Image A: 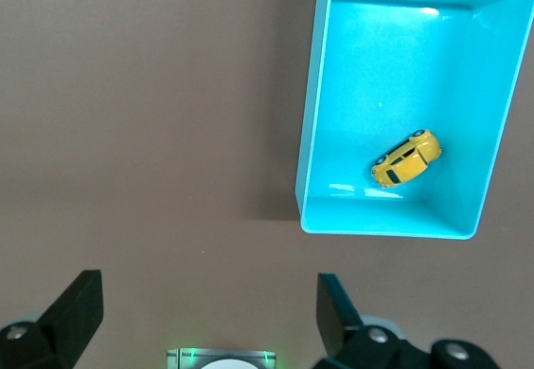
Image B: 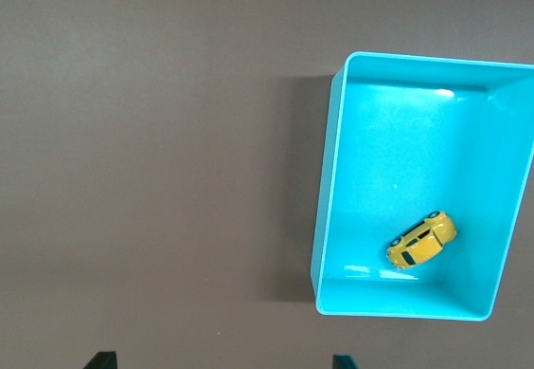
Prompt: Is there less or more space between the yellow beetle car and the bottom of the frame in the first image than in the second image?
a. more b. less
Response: a

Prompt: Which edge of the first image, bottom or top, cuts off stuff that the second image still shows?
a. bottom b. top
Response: b

